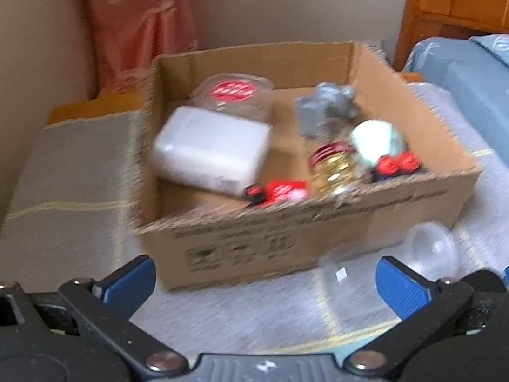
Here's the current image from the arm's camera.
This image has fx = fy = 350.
**Question:** If you swept your gaze across the photo from one side edge to the other, which edge, left or right, should you start from to reach the red lid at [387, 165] as early as possible?
**Answer:** right

**Question:** Which way should I slide the crop box to centre the red lid, left or right?
**Answer:** right

